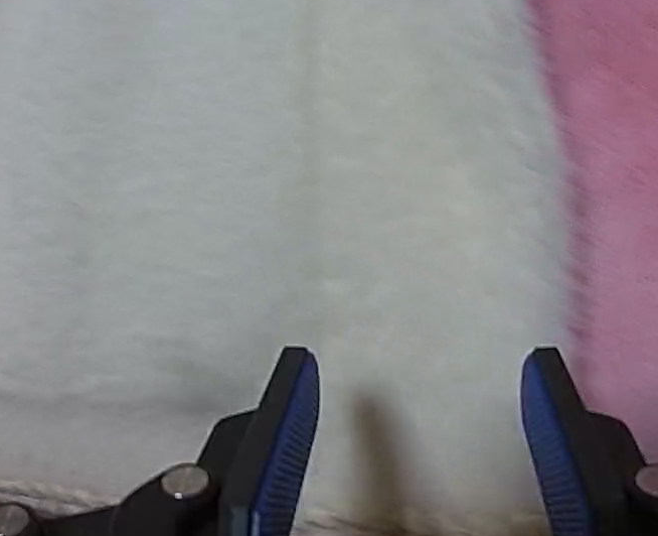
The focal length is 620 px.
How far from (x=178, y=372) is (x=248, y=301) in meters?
0.029

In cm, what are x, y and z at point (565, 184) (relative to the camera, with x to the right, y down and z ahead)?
(6.5, -2.2, 16.1)

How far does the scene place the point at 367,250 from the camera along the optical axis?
166 mm

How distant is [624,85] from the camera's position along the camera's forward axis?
0.544 ft

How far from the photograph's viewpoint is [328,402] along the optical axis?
6.43 inches

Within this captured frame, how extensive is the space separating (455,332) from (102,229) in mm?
112

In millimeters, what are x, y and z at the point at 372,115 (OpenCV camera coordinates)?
(12, -43, 172)

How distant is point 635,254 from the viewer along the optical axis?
154 mm

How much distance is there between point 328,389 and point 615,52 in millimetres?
133

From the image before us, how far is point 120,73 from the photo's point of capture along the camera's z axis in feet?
0.647

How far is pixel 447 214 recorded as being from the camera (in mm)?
161

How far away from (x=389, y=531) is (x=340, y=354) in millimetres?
50

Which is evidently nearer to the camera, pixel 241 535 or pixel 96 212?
pixel 241 535

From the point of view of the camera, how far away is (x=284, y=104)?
0.180 m

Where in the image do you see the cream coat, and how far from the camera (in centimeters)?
[176, 115], 18.8 centimeters

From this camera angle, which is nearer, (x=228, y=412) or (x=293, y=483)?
(x=293, y=483)

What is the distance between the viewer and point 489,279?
157 mm

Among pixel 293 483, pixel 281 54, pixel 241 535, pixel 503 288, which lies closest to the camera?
pixel 241 535
